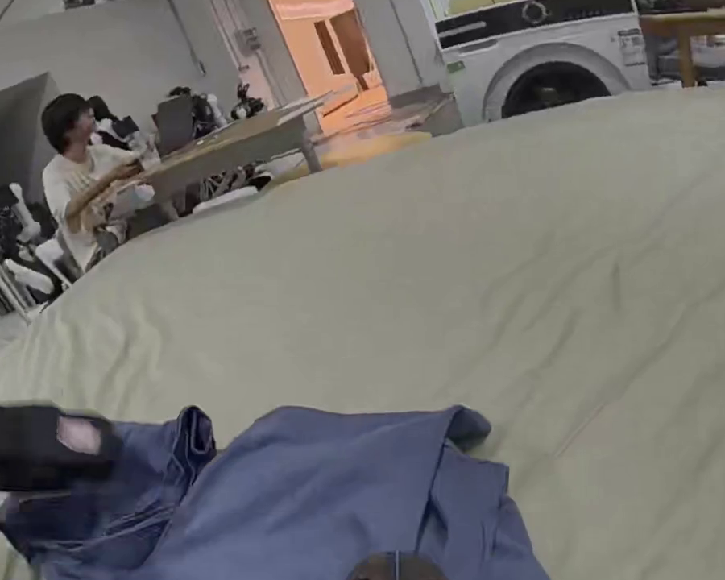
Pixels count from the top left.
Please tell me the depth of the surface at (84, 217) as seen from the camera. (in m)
1.718
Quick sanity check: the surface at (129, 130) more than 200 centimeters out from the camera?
yes
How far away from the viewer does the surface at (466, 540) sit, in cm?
18.3
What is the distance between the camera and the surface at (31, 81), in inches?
153.5
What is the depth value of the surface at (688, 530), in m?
0.153
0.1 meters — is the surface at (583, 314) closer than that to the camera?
no
